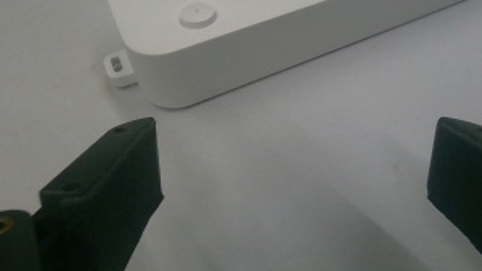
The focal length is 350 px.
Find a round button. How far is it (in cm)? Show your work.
Location: (196, 15)
Opposite edges: (180, 16), (216, 16)
Span in the image = 216 - 180 = 36 px
True span ≈ 1.4 cm
Depth = focal length · true span / span in the image = 350 · 1.4 / 36 = 13.6 cm
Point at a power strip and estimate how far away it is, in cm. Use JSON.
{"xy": [228, 13], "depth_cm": 14.1}
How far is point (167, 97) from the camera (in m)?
0.144
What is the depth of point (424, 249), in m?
0.111
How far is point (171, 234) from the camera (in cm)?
11.7
